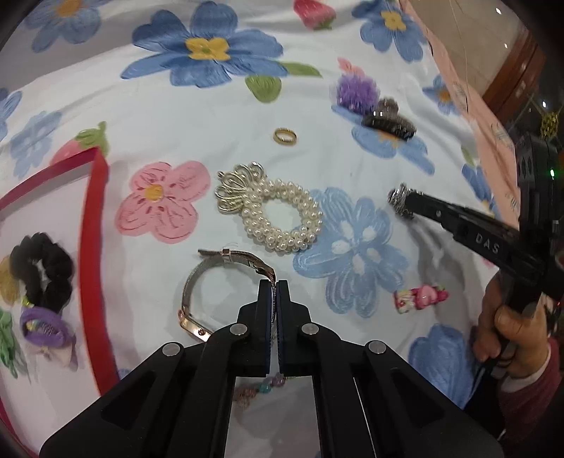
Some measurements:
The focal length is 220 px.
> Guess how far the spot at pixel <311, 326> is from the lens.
Its depth is about 7.9 centimeters.
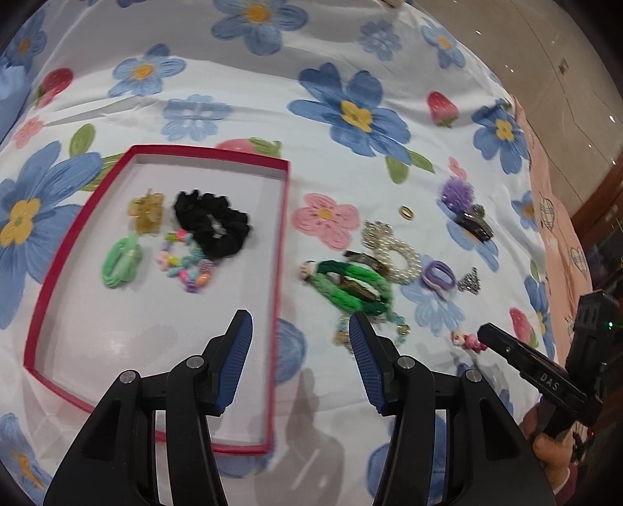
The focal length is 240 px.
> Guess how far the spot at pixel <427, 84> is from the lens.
Its depth is about 43.3 centimeters.
